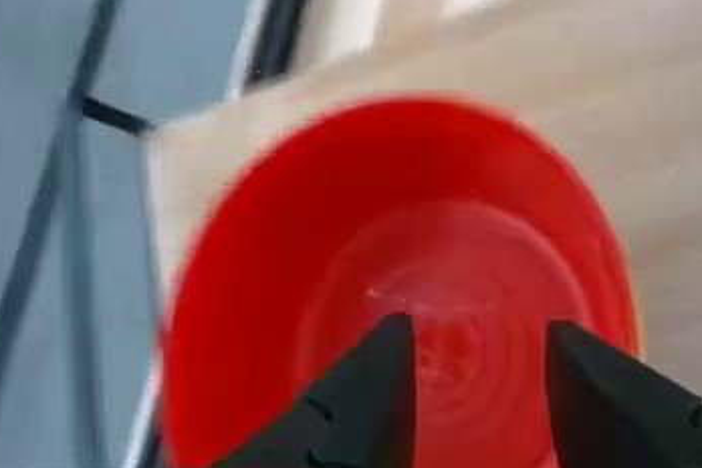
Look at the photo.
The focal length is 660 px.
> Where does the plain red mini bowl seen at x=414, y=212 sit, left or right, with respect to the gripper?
left
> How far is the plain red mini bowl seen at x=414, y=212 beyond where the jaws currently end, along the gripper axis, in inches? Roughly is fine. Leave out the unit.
3
